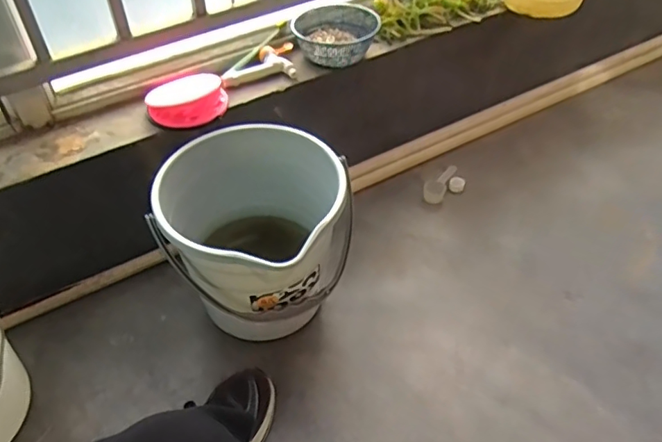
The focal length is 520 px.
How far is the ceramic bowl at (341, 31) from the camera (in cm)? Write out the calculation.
Endpoints: (290, 28), (380, 28)
Real span ≈ 18.5 cm
Span in the image = 380 - 290 = 90 px
Depth = focal length * real span / span in the image = 520 * 18.5 / 90 = 106.9 cm
